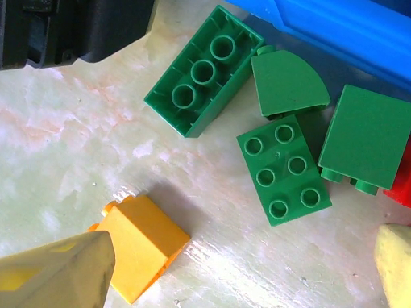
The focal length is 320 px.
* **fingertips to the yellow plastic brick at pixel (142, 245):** 8.0 cm.
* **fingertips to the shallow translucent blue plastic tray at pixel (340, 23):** 8.6 cm.
